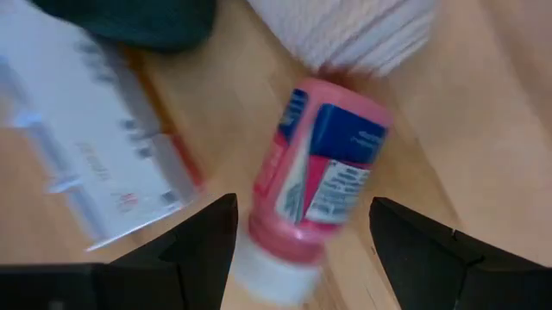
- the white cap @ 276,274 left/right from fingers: Left 1.1 cm.
